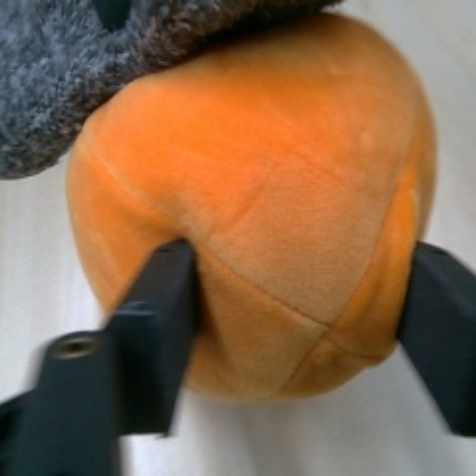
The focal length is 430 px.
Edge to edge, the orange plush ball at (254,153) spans 0.083 m.
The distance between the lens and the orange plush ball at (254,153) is 0.083 m.
